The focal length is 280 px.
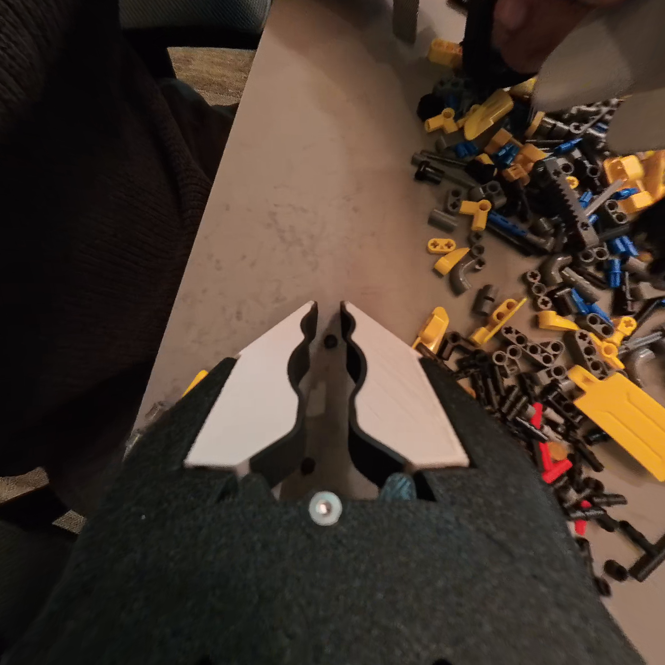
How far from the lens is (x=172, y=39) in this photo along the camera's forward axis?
280mm

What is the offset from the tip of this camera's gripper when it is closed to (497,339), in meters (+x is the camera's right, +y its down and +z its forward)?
(0.090, 0.018, 0.000)

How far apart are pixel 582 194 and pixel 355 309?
158 millimetres

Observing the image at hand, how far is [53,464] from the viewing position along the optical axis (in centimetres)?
24.8

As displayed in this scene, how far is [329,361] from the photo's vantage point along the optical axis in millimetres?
155

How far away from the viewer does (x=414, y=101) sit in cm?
17.7

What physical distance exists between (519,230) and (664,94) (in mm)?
64

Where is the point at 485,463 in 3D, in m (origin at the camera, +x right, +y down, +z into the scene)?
(0.035, 0.030, 0.064)

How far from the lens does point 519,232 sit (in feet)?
0.511

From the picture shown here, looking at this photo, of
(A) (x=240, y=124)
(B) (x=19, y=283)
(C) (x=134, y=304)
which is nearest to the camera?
(B) (x=19, y=283)

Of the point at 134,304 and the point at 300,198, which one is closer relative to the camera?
the point at 300,198

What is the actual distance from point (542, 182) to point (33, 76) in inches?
9.78

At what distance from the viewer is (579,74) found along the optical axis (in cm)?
8.8

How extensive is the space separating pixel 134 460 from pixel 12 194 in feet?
0.502

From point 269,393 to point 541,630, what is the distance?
6.8 centimetres

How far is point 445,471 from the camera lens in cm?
6.3

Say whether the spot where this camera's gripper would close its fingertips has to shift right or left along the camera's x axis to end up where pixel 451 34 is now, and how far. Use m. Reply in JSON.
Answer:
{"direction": "right", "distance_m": 0.078}

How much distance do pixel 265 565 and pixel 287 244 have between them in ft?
0.498

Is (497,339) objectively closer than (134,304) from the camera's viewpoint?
Yes

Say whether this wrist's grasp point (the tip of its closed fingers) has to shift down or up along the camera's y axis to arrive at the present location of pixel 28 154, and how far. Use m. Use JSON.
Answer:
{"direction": "up", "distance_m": 0.070}

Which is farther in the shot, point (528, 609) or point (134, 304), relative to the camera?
point (134, 304)

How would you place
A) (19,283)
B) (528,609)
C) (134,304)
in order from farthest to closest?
(134,304), (19,283), (528,609)

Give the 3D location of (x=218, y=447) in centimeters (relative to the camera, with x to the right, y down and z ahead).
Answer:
(-2.7, 2.8, 6.7)

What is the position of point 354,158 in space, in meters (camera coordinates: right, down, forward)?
(0.014, -0.107, 0.173)

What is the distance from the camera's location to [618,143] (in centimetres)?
11.7

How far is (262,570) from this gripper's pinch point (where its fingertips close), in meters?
0.121

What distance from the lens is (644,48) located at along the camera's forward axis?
0.074 m
